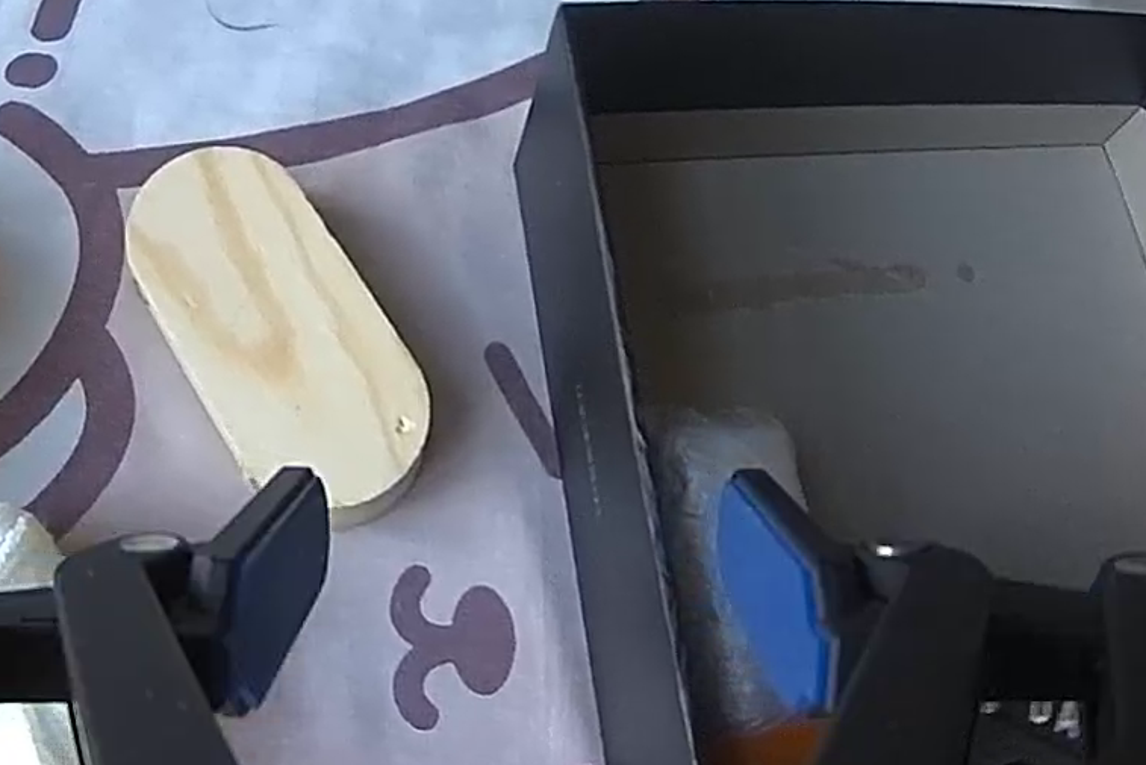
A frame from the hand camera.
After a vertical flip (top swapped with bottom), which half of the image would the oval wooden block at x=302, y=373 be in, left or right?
left
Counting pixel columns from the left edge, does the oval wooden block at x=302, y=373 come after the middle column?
no
